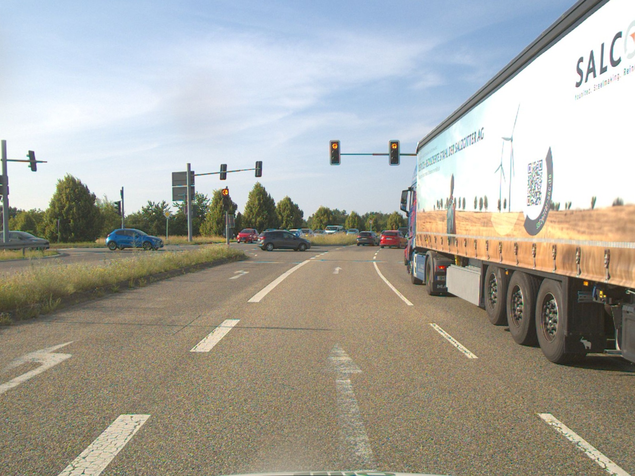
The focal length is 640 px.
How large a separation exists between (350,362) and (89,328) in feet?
14.8

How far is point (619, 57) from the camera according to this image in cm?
627

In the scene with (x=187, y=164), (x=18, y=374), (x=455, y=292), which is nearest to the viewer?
(x=18, y=374)

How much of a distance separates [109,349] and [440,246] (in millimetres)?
8656

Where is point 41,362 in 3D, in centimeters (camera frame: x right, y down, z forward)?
(-317, 136, 732)

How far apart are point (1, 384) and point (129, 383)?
3.99ft

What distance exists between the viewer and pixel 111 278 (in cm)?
1645

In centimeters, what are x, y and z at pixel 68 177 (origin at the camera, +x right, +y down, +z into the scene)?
(-2818, -656, 7206)

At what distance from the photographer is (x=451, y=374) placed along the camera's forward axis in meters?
7.06

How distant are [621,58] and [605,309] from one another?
2611 mm

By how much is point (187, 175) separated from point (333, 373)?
2203 inches

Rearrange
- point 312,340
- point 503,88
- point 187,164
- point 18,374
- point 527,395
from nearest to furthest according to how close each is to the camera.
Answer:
point 527,395
point 18,374
point 312,340
point 503,88
point 187,164

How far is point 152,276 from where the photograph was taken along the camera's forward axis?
63.3 feet

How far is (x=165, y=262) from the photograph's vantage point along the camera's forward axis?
22.3 metres

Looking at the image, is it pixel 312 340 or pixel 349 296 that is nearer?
pixel 312 340

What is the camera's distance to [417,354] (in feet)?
26.8

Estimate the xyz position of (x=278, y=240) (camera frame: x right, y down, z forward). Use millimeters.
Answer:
(-2832, 205, 46730)

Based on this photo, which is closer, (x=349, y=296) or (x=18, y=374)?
(x=18, y=374)

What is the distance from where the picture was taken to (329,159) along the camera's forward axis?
39720mm

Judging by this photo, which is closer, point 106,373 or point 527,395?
point 527,395

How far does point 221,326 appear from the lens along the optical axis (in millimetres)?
10333

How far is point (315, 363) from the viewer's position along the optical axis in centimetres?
750

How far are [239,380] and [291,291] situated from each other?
995 centimetres
